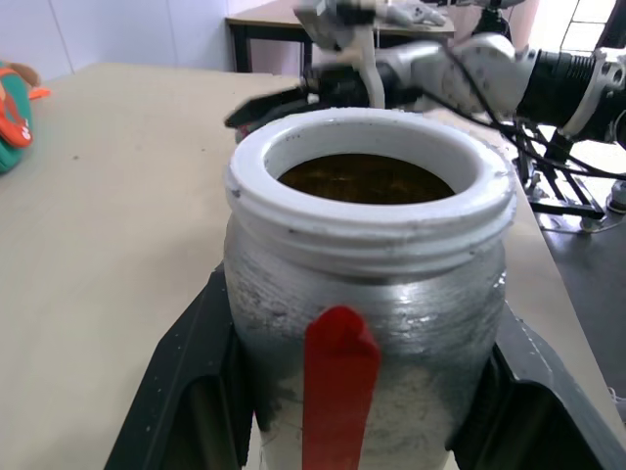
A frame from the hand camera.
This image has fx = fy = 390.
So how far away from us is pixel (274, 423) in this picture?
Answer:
About 6.7 cm.
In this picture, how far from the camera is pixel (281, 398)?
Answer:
Roughly 6.2 cm from the viewpoint.
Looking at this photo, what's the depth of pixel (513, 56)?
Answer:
Somewhere near 31.6 cm.
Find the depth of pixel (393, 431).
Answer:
6.0 cm from the camera.
